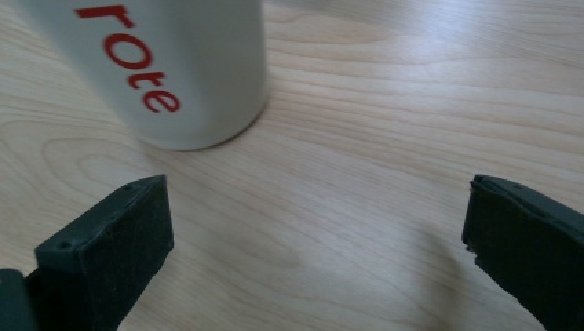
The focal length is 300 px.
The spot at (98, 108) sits 14.8 cm from the camera.
